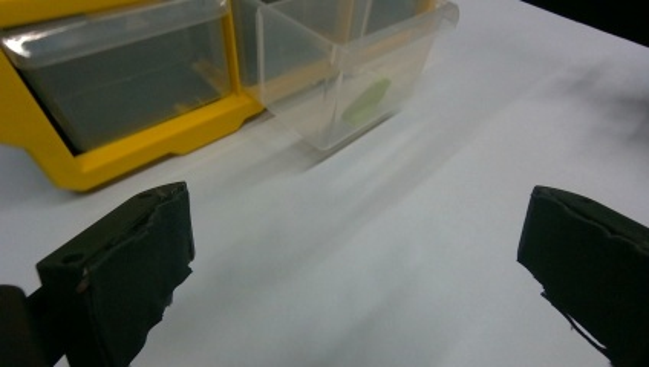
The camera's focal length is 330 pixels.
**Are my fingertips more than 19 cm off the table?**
no

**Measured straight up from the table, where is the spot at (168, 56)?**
It's 6.9 cm up.

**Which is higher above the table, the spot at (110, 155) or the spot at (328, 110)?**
It's the spot at (328, 110).

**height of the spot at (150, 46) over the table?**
Its height is 7.8 cm.

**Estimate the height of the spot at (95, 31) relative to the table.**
Its height is 9.6 cm.

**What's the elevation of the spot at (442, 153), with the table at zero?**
It's 0.0 cm up.

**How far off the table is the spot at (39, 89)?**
It's 7.2 cm up.

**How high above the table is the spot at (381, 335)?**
Its height is 0.0 cm.

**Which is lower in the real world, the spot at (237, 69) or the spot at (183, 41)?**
It's the spot at (237, 69).

